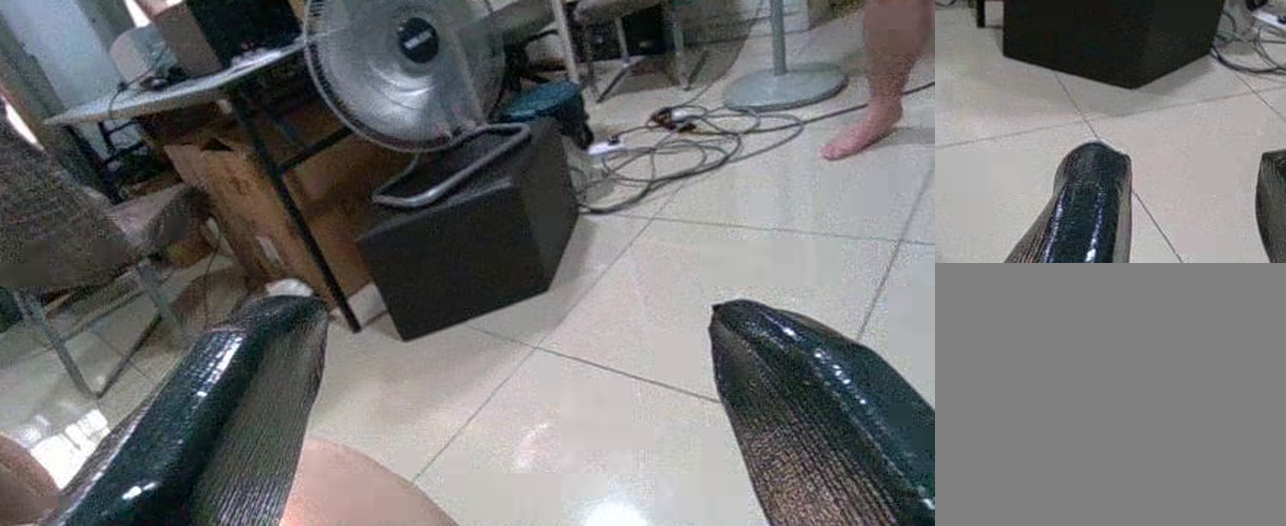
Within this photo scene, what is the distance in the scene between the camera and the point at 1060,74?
131.5 cm

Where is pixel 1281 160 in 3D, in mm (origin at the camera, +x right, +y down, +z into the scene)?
(31, 5, 90)

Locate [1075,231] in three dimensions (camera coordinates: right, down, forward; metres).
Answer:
(-0.004, 0.013, 0.067)

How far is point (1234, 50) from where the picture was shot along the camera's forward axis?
1.539 metres

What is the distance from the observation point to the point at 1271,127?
125.6cm

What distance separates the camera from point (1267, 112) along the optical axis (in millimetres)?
1309

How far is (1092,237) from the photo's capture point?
0.067 meters

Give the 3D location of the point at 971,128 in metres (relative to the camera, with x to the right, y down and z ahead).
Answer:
(-0.289, -0.005, 1.110)

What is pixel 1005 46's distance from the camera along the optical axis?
4.337 ft

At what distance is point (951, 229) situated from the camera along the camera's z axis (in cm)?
91.7

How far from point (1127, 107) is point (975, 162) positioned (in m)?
0.385

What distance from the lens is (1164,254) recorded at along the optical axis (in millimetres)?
926

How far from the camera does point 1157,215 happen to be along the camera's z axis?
0.990m

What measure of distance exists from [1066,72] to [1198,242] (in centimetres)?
57.6
